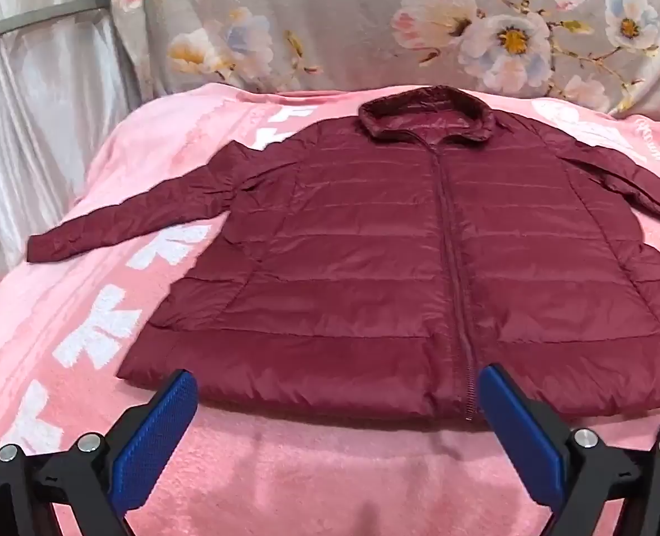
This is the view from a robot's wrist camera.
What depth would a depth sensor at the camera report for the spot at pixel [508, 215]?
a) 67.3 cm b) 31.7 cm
b)
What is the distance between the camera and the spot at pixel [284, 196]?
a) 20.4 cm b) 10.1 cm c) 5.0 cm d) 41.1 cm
d)
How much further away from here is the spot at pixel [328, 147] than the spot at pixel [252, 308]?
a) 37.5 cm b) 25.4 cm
b)
